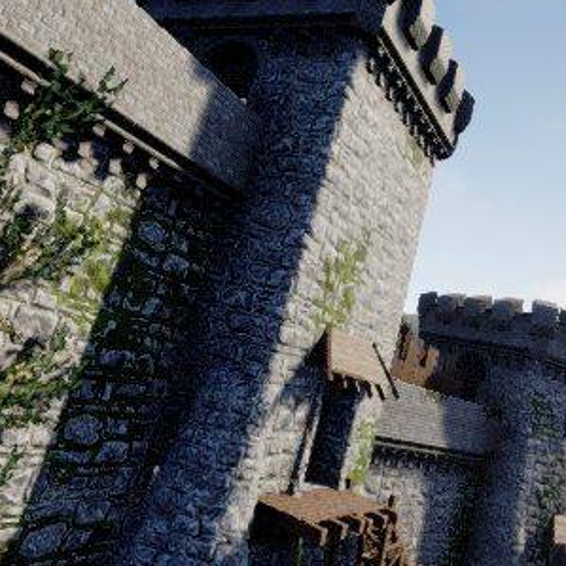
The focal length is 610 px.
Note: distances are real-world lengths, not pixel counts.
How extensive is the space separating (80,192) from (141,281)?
3255mm

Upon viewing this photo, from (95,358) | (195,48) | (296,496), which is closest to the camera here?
(95,358)

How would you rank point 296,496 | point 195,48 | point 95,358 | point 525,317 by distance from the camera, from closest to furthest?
point 95,358 < point 296,496 < point 195,48 < point 525,317

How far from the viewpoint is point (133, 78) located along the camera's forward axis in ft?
46.4

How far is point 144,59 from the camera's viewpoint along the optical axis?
14.3 meters

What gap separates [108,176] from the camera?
14907 mm

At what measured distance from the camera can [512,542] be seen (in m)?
36.0

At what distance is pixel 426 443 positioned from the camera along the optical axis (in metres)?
32.5

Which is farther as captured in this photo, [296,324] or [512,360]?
[512,360]

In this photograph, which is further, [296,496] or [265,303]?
[296,496]

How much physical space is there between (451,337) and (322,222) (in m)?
27.1

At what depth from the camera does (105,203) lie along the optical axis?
15.0 metres

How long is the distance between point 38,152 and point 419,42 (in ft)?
45.2

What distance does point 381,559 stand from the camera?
22.0 m

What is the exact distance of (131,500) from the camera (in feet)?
60.1

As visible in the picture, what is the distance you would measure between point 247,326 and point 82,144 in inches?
273

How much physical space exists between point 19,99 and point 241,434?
33.0ft

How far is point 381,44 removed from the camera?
61.3ft

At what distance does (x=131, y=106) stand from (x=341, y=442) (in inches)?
547

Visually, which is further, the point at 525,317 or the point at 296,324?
the point at 525,317

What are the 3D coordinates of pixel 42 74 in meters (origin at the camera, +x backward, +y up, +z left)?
(-12.25, 4.36, 4.97)

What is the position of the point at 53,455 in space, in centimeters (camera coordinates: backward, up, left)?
(-1559, -380, 529)

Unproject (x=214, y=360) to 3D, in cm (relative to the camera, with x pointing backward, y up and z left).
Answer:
(-1813, -201, 188)
